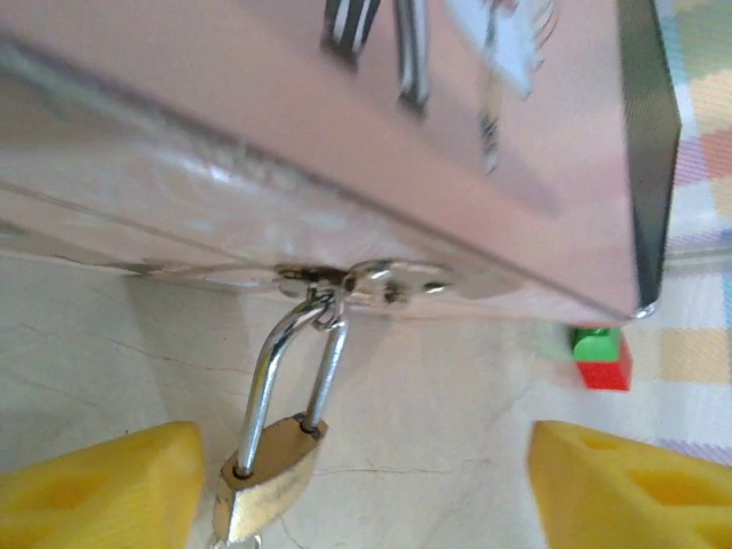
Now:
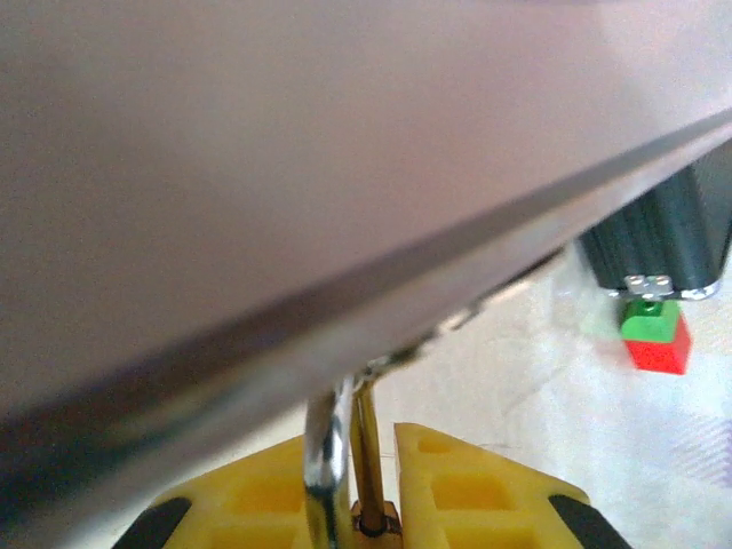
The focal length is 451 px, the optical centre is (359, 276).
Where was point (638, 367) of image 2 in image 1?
[590, 386]
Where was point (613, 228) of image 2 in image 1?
hidden
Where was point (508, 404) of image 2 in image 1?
[488, 419]
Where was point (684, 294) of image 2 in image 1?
[630, 313]
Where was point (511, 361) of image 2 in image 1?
[489, 378]
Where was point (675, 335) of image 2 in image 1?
[619, 354]
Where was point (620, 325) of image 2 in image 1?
[572, 347]
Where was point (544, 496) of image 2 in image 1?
on the gripper
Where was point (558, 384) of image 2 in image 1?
[527, 401]
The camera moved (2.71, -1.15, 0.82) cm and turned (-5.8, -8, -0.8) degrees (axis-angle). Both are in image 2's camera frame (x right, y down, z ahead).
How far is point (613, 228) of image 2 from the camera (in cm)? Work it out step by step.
In image 1: hidden, so can't triangulate
Depth by eye ~ 24.8 cm
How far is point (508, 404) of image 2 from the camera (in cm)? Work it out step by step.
In image 1: (488, 419)
Lens distortion: small
Corrected for the turn = (488, 419) rotated by (5.8, 8, 0.8) degrees = (553, 378)
Shift in x = 553 - 508 = 45 px
Pixels from centre = 553 - 359 = 194 px
Depth = (focal length * move right - pixels from centre * move ahead) / shift = (451 * 2.71 - 194 * 0.82) / 45 = (1222.21 - 159.08) / 45 = 1063.13 / 45 = 23.6 cm
